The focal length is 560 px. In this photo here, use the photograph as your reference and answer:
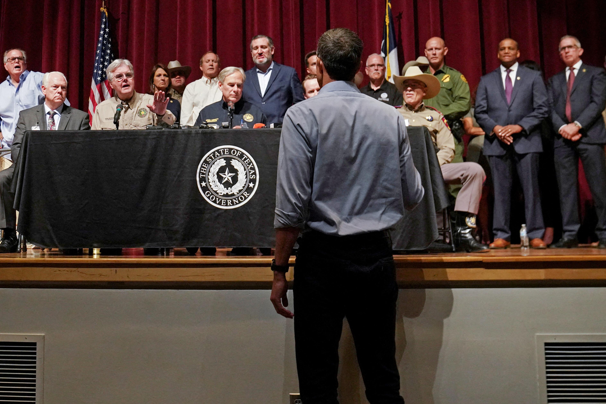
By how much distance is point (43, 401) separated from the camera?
255 cm

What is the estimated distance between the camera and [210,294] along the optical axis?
8.45ft

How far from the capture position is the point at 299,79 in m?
5.14

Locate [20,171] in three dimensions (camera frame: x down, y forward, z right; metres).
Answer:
(-0.16, 3.02, -1.51)

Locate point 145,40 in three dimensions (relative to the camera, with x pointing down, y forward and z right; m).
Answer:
(-1.74, 6.07, -1.70)

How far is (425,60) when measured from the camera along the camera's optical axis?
16.5 ft

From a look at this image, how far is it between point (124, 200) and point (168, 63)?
3222 millimetres

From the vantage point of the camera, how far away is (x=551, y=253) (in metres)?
2.89

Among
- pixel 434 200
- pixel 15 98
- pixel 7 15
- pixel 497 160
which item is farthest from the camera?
pixel 7 15

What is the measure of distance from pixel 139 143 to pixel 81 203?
1.44ft

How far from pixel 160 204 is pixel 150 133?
0.38 meters

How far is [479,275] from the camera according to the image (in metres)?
2.50

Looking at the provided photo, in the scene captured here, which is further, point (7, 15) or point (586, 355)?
point (7, 15)

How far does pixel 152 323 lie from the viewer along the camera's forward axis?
2.56 meters

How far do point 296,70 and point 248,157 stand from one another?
3.23 metres

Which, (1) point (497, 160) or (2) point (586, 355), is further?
(1) point (497, 160)

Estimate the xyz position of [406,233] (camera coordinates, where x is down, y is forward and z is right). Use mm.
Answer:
(163, 2887, 538)

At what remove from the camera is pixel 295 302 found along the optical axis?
5.93 feet

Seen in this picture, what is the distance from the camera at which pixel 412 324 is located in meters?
2.51

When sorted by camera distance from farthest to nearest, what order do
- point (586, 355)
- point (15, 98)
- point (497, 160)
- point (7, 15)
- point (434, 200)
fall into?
point (7, 15) → point (15, 98) → point (497, 160) → point (434, 200) → point (586, 355)

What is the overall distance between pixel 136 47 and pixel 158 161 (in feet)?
12.0

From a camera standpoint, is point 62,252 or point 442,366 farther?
point 62,252

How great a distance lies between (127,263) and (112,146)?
727 mm
